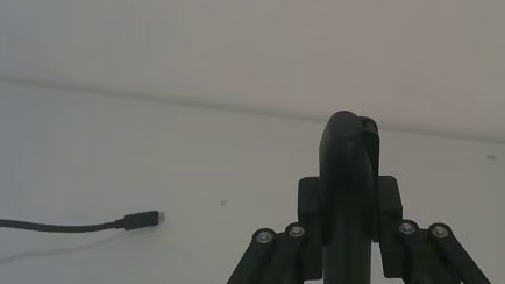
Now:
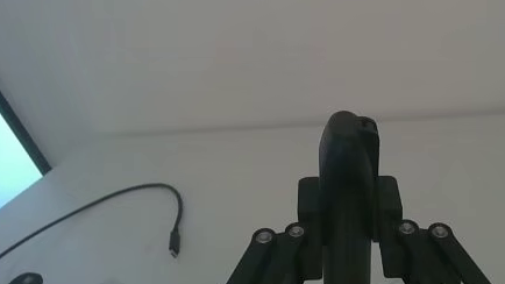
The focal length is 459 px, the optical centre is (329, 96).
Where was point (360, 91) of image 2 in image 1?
[237, 73]
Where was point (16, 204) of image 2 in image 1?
out of view
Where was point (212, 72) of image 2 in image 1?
[78, 16]
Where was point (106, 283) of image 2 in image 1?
out of view
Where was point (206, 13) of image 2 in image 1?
out of view
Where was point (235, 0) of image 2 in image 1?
out of view
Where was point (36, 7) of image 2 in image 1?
out of view
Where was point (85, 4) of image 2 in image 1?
out of view
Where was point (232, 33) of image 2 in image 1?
out of view
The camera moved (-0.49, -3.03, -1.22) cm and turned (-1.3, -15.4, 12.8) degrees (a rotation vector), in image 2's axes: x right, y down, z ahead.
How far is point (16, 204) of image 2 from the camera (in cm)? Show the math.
Match in image 1: out of view, so can't triangulate
Estimated depth: about 76.3 cm
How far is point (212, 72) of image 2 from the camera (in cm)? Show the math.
Match in image 1: (78, 16)
Lens distortion: small
Corrected for the turn = (78, 16) rotated by (1.3, 15.4, -12.8) degrees = (208, 53)
Disparity in y = 53 - 72 = -19 px
Pixels from centre = 53 - 96 = -43 px
Depth = (focal length * move down - pixels from centre * move ahead) / disparity = (459 * (-3.03) - (-43) * (-1.22)) / (-19) = (-1390.77 - 52.46) / (-19) = -1443.23 / (-19) = 76.0 cm
